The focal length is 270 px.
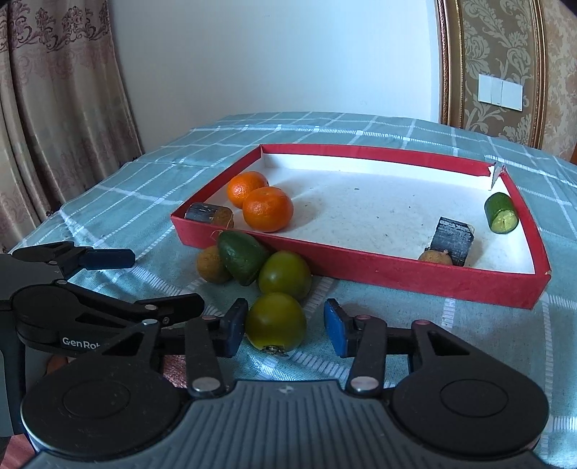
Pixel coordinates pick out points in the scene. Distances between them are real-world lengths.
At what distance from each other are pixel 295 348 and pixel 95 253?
7.53 inches

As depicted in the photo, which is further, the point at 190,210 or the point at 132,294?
the point at 190,210

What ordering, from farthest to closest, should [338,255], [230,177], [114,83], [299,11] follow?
[114,83] → [299,11] → [230,177] → [338,255]

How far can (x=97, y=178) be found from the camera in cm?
93.1

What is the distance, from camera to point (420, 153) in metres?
0.28

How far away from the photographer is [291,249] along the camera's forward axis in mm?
184

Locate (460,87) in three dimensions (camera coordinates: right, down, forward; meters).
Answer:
(0.509, -0.447, 0.569)

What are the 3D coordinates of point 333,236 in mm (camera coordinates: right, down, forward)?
(41, -4, 230)

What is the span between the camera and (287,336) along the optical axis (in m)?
0.14

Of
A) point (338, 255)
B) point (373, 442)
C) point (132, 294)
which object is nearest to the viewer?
point (373, 442)

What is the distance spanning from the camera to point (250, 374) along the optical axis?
0.459 ft

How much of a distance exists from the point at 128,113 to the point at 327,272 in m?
1.22

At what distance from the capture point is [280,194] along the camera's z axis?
233 millimetres

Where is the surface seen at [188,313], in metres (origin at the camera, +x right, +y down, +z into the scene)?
(-0.063, 0.048, 0.163)

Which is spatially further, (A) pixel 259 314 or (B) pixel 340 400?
(A) pixel 259 314

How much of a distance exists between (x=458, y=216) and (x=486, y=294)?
111 millimetres

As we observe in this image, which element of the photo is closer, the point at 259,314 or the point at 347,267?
the point at 259,314

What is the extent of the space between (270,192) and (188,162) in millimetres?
286

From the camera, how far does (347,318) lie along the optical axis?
100mm

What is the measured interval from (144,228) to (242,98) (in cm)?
77.1

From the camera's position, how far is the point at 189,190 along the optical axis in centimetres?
34.8

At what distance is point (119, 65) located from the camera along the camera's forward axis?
2.781 ft

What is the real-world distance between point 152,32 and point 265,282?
1169 millimetres
